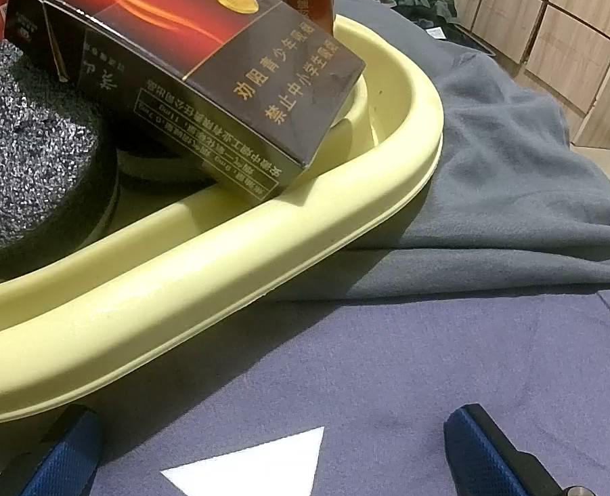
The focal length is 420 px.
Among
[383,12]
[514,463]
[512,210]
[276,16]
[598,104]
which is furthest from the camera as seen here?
[598,104]

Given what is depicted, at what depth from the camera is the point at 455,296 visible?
0.143 m

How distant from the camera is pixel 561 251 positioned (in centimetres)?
15.7

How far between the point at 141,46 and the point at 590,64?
1.672 metres

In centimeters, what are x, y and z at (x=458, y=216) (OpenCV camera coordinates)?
(5.9, -1.3, 15.6)

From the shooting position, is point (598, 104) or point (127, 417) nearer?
point (127, 417)

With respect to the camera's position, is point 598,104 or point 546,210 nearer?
point 546,210

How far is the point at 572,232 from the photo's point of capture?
0.514 feet

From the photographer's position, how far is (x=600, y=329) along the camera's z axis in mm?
140

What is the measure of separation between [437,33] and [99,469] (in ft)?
5.810

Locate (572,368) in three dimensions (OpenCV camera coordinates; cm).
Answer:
(9.6, 4.0, 12.5)

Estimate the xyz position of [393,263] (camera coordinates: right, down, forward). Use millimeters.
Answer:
(29, 5, 137)

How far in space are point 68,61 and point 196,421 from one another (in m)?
0.095

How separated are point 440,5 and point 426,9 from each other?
82 millimetres

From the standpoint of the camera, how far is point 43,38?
7.6 centimetres

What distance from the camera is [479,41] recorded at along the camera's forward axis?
159.0 centimetres

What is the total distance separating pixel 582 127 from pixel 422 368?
1.632 meters

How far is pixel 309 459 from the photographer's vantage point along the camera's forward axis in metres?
0.097

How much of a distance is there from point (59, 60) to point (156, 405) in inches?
3.59

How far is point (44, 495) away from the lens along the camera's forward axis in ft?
0.208

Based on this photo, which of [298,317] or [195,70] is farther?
[298,317]

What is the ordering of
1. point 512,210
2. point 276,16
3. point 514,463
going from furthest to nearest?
point 512,210 → point 276,16 → point 514,463

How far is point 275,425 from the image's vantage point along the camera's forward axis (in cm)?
10.2
